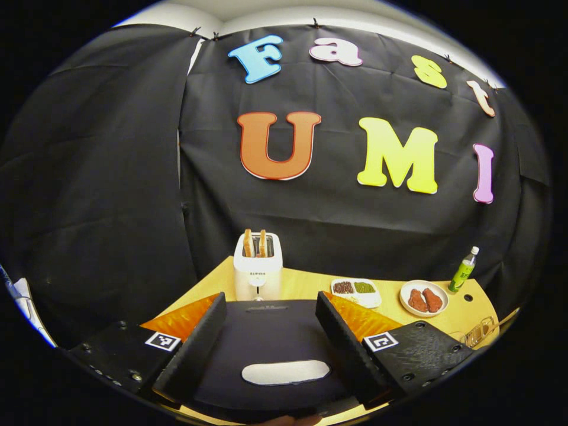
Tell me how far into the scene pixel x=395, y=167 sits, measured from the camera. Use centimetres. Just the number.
62

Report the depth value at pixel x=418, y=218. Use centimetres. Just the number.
63

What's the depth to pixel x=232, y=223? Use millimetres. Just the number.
761

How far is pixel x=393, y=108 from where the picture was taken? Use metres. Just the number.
0.56

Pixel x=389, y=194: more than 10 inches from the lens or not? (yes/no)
Yes.

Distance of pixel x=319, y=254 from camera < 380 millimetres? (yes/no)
No.

